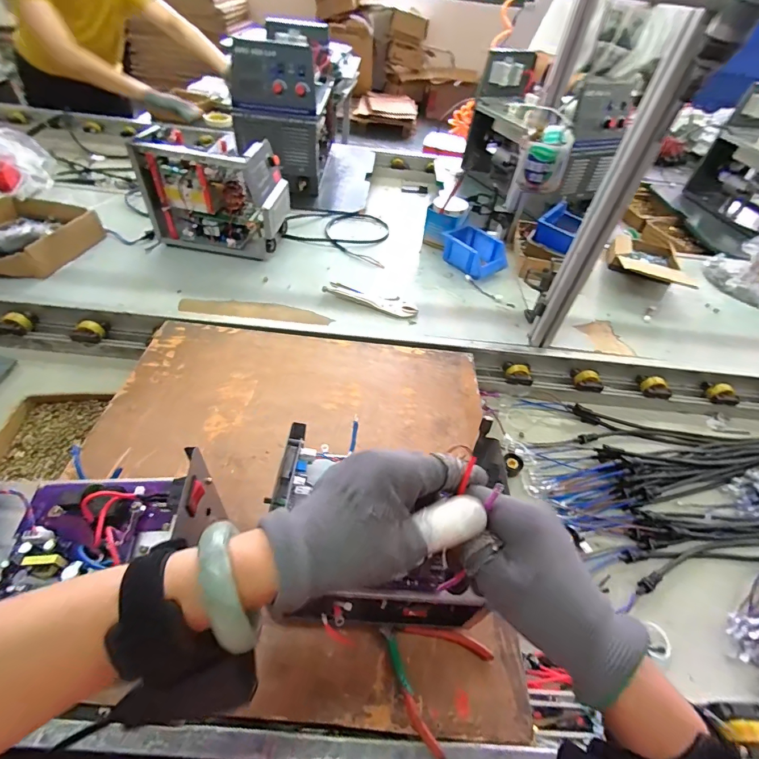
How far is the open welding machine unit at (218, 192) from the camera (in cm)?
92.7
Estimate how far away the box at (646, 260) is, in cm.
108.4
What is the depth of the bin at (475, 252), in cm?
102.0
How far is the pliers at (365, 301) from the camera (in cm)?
88.2
